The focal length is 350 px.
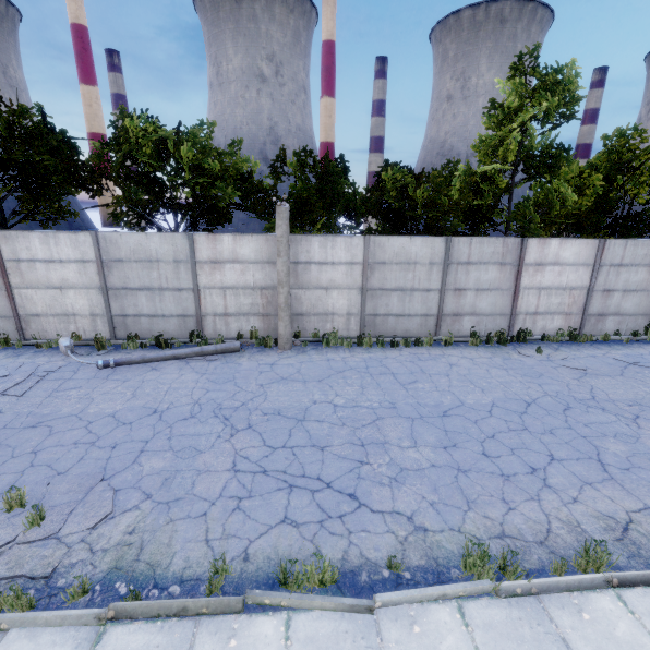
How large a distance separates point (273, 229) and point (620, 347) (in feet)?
47.6

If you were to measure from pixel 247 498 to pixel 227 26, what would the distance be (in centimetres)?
8504

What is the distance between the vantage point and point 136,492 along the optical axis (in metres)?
5.67

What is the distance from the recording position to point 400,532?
16.4 feet

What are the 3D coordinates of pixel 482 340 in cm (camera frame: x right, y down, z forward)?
(573, 59, 1264)

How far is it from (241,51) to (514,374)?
7978cm

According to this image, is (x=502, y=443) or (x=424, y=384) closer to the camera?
(x=502, y=443)

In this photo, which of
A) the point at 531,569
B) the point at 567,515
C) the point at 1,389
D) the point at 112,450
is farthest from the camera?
the point at 1,389

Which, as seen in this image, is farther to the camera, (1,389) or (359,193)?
(359,193)

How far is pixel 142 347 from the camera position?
11792 millimetres

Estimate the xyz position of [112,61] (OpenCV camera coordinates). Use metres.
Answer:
(-46.94, -58.19, 78.73)

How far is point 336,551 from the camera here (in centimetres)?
470

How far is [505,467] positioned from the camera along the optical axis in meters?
6.36

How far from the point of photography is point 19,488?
5.22 meters

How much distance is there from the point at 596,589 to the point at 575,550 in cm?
43

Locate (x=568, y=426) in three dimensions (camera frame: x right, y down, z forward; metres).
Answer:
(5.41, 2.27, 7.66)

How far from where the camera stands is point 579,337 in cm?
1300

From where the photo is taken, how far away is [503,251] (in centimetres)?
1268

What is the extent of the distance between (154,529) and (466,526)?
15.0 feet

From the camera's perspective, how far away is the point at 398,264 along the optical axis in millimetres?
12388

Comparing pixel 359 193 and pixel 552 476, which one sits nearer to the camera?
pixel 552 476

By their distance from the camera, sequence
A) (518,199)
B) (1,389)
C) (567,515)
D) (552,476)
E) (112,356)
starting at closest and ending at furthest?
(567,515), (552,476), (1,389), (112,356), (518,199)

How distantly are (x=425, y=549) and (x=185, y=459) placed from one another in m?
4.36
